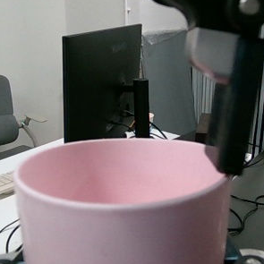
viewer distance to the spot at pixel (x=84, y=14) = 246.8 centimeters
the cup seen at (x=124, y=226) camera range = 8.5 centimeters
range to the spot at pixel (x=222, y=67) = 10.2 centimeters
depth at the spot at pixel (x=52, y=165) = 13.4 centimeters
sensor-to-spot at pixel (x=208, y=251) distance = 9.9 centimeters
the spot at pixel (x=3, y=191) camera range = 103.3 centimeters
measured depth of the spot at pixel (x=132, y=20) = 219.5 centimeters
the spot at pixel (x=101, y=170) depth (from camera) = 14.9 centimeters
